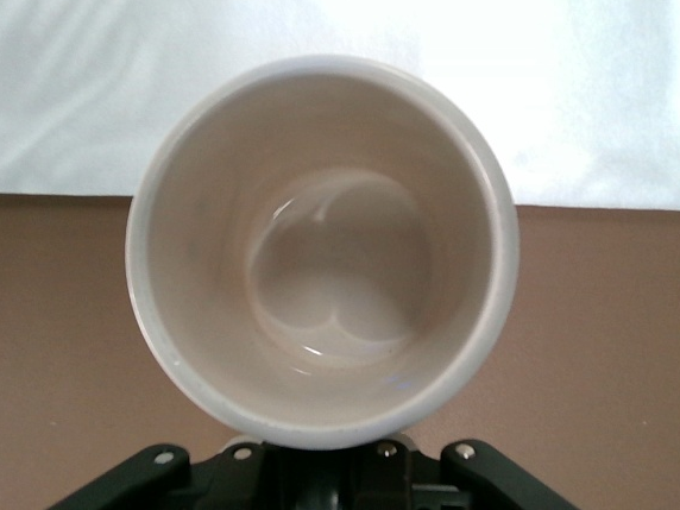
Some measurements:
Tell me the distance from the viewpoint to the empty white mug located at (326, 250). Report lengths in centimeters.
18.8
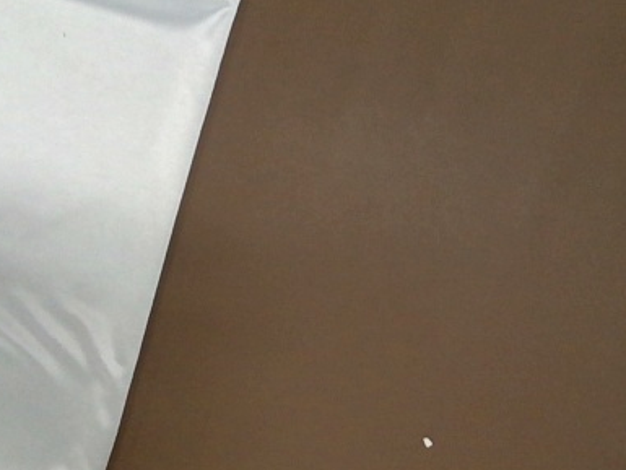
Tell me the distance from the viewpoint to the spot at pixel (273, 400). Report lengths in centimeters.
61.3
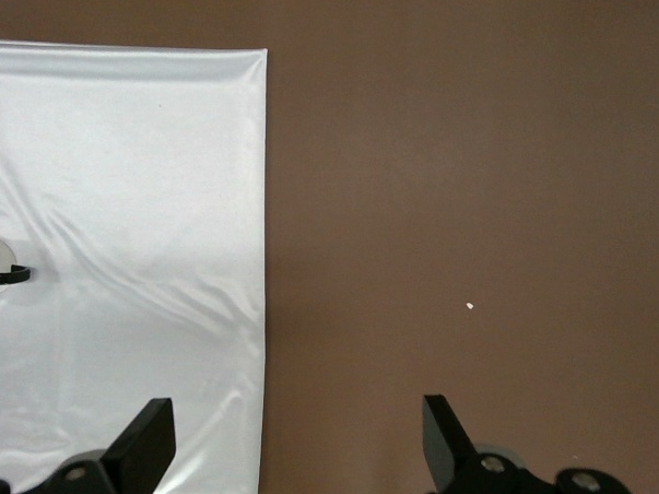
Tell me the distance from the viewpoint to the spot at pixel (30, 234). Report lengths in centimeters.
60.3
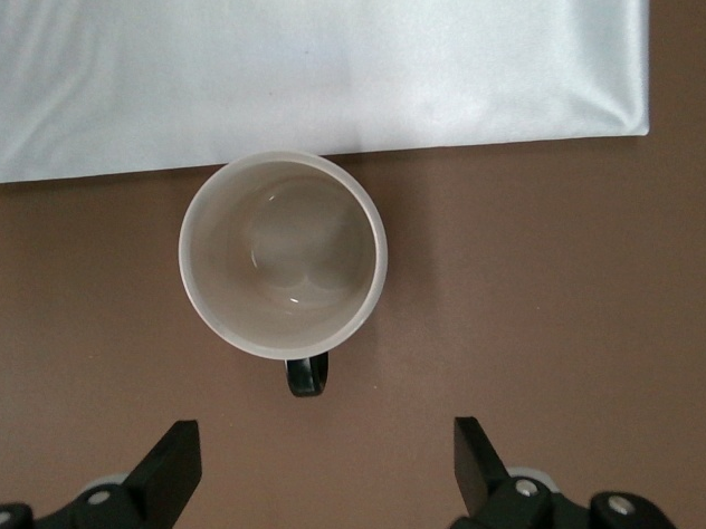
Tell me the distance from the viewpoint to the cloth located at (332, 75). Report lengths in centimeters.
26.6
